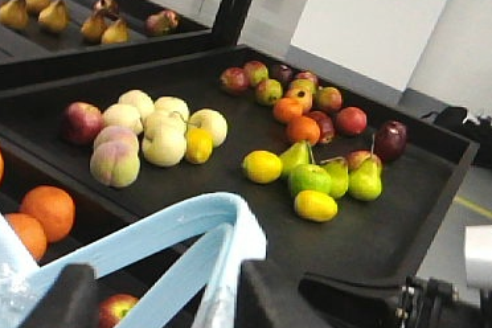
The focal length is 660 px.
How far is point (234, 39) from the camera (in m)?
2.01
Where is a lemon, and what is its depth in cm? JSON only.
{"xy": [261, 164], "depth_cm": 127.8}
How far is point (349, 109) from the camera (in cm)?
173.5
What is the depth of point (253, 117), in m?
1.65
